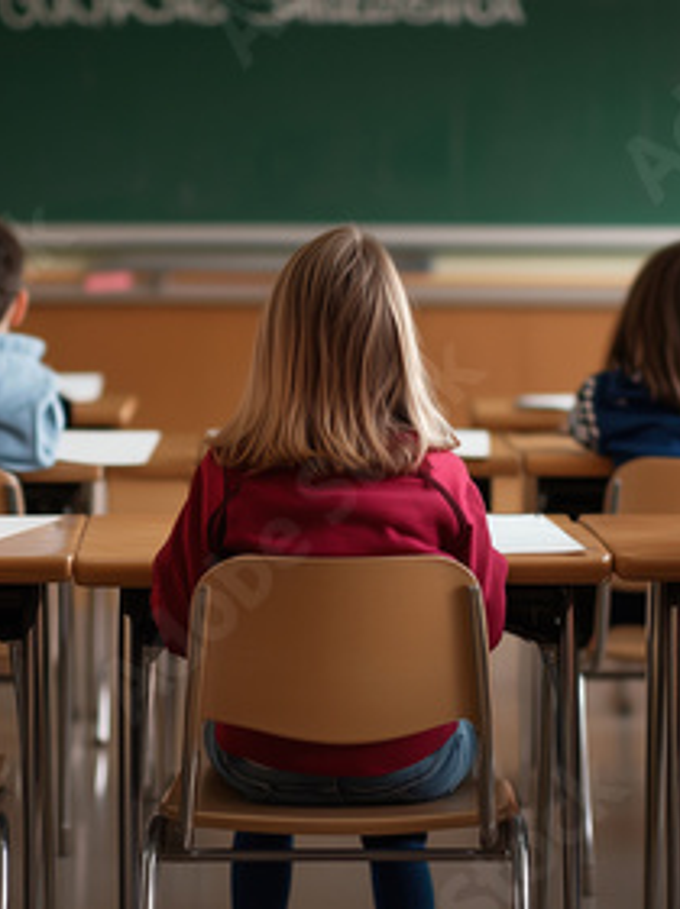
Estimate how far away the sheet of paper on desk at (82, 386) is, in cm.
504.3
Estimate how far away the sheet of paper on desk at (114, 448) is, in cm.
360.0
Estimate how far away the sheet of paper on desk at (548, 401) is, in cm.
461.7
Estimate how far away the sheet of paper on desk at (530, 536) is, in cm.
246.9
